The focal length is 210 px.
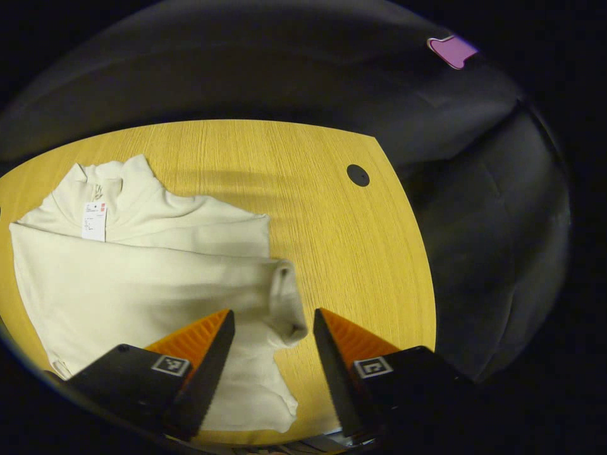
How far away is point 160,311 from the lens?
177 mm

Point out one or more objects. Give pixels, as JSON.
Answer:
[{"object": "rounded wood-grain table", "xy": [344, 253]}, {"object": "cream high-neck garment", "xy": [143, 284]}, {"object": "paper tag", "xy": [94, 220]}]

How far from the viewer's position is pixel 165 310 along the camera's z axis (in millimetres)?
179

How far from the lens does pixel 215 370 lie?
0.076 metres

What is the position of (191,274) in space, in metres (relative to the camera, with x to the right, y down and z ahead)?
(-0.129, 0.063, 0.204)

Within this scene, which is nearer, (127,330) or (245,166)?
(127,330)

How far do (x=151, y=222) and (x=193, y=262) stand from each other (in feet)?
0.283

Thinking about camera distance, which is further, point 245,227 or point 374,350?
point 245,227

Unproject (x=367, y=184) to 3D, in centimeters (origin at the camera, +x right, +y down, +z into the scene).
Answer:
(12.2, -9.3, 36.5)

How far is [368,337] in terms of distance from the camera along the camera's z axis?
9.3 cm

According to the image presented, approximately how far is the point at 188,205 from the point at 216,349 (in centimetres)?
20.2

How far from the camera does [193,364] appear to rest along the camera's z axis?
59 millimetres

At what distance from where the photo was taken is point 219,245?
0.752 feet

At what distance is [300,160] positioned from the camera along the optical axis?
1.072ft

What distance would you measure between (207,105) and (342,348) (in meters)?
0.385

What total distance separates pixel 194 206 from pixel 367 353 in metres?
0.248

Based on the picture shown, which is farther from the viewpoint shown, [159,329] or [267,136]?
[267,136]

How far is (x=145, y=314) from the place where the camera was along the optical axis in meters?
0.169
